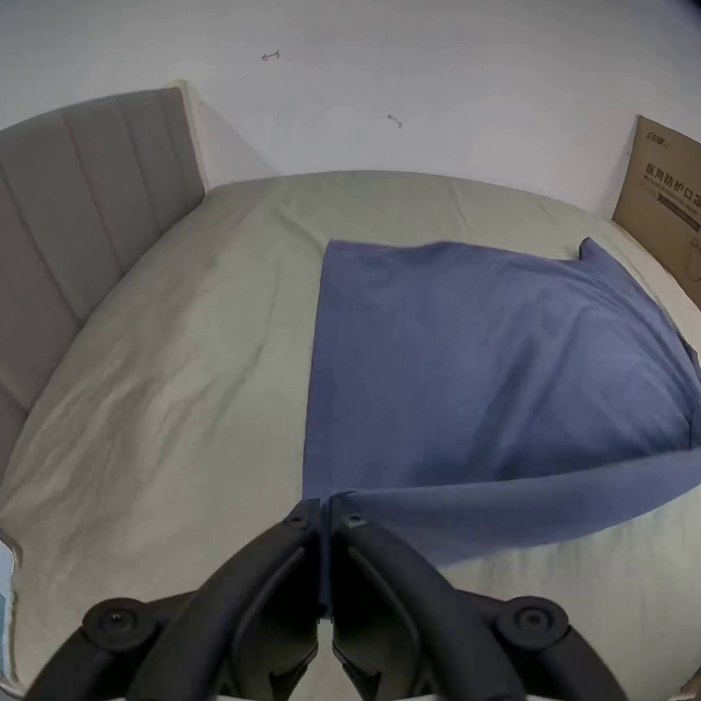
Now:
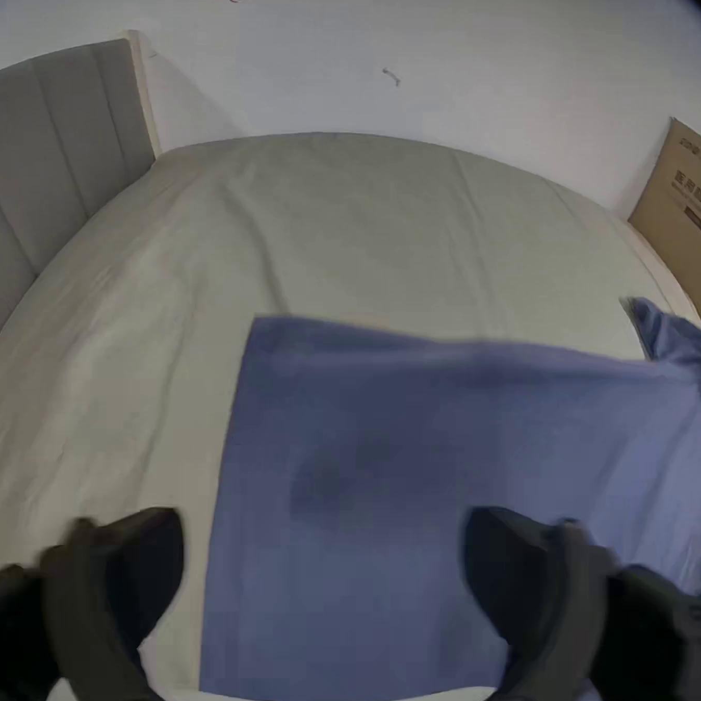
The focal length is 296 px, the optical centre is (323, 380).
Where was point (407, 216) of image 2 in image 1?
[413, 226]
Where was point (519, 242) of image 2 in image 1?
[495, 236]
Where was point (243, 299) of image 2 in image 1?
[312, 272]
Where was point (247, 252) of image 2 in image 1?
[309, 249]
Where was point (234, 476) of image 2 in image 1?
[322, 349]
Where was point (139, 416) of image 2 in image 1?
[252, 329]
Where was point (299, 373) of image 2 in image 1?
[354, 303]
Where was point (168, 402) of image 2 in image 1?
[273, 320]
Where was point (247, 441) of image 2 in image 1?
[327, 334]
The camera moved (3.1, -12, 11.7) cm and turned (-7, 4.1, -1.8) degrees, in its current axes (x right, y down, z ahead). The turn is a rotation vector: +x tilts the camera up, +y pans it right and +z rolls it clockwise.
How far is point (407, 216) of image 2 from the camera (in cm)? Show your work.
Match in image 1: (413, 226)
Lens distortion: too large to triangulate
Depth ≈ 31.2 cm
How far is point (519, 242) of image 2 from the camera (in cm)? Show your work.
Match in image 1: (495, 236)
Lens distortion: too large to triangulate
Depth ≈ 30.5 cm
